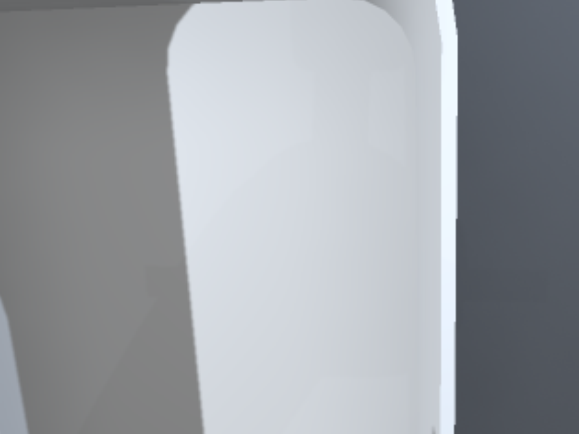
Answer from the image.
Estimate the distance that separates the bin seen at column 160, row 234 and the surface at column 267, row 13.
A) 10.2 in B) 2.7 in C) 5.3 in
B

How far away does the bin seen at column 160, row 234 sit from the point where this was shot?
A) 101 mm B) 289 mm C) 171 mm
C

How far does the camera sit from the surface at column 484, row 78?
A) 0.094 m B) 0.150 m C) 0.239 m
B

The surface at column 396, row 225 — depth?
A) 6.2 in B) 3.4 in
A

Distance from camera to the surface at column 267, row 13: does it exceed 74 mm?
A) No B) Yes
B

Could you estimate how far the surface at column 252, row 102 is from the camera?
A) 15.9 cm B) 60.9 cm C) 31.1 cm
A

